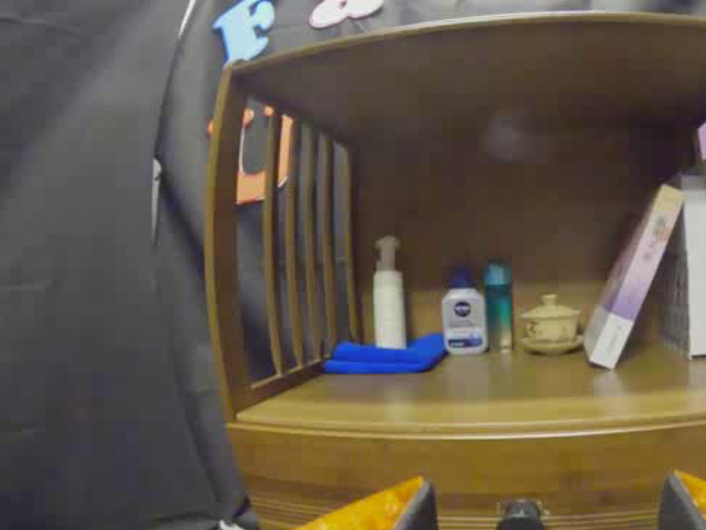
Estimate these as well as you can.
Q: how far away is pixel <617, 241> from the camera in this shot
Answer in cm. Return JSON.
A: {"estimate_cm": 60.1}
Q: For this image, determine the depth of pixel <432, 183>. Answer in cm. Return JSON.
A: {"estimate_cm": 71.5}
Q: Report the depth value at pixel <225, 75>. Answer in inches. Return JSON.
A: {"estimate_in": 17.4}
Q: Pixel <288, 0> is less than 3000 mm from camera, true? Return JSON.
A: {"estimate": true}
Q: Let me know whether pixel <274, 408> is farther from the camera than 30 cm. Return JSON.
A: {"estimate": true}
